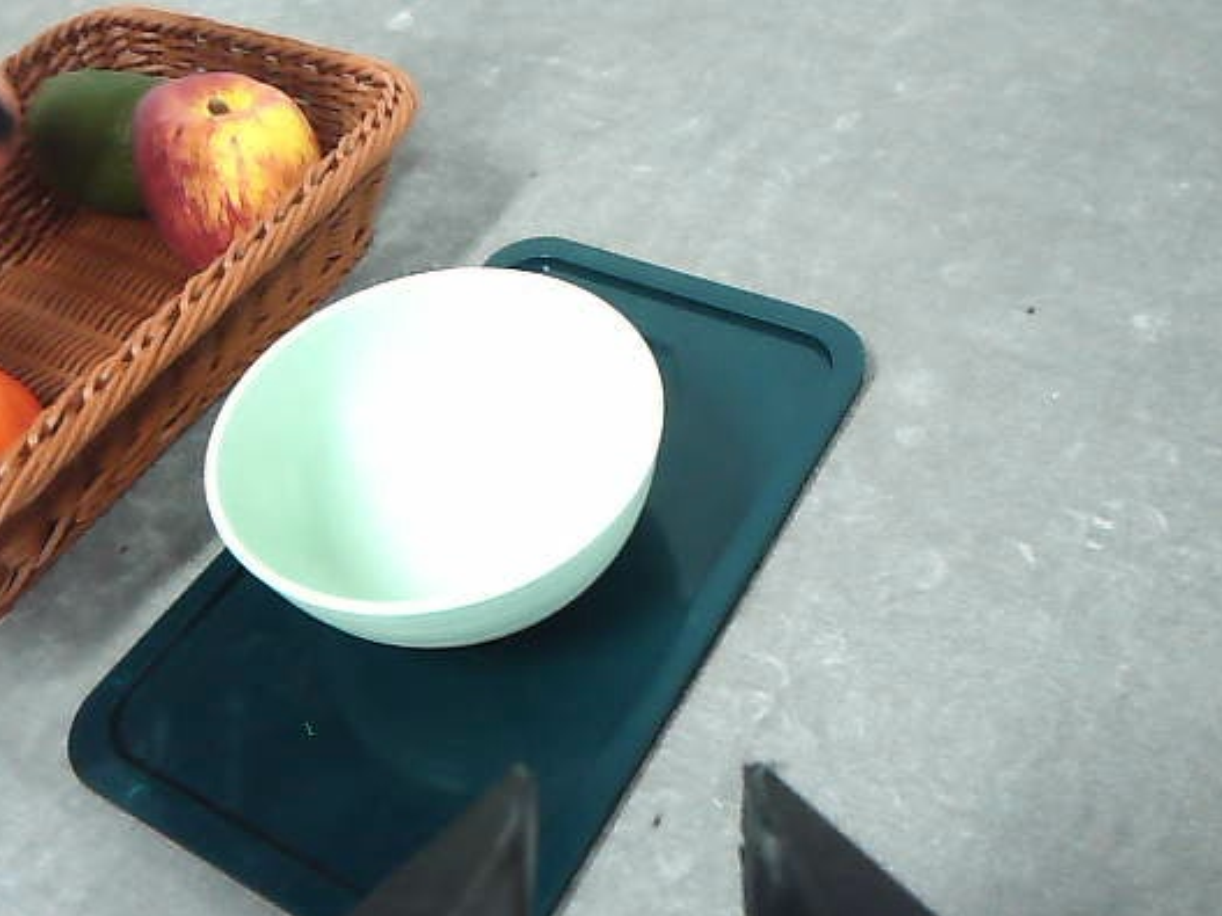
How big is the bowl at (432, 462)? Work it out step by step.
True size ≈ 12.9 cm
Edges: (207, 456), (655, 456)
Size in pixels = 655 − 207 = 448 px
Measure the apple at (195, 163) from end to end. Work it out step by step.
True size ≈ 6.5 cm
Edges: (147, 206), (277, 91)
Size in pixels = √((277 − 147)² + (206 − 91)²) = 174 px
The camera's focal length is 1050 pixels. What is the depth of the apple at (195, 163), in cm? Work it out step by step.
Distance = focal length × true size / size in pixels = 1050 × 6.5 / 174 = 39.2 cm
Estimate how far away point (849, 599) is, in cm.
33.0
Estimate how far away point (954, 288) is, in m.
0.405
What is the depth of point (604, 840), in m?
0.293
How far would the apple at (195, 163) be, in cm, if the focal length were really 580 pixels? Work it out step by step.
Distance = focal length × true size / size in pixels = 580 × 6.5 / 174 = 21.7 cm
